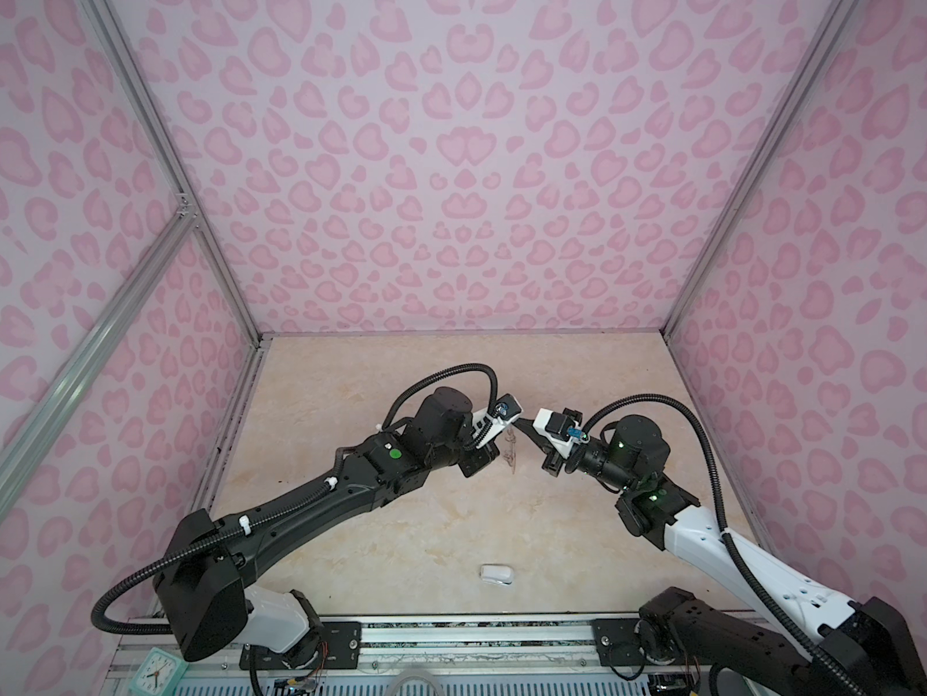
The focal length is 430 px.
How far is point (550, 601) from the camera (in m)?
0.801
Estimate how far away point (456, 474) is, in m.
0.956
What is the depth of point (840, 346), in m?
0.750
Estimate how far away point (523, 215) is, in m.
0.991
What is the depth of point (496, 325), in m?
1.248
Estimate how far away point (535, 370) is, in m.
1.144
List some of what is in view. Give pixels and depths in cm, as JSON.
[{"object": "small white plastic object", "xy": [492, 573], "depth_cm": 81.0}, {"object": "aluminium base rail", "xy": [617, 640], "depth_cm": 75.0}]
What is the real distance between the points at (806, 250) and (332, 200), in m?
0.948
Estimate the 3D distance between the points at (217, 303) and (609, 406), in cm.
96.1
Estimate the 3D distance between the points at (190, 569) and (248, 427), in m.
0.632
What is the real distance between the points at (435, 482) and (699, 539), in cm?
52.7
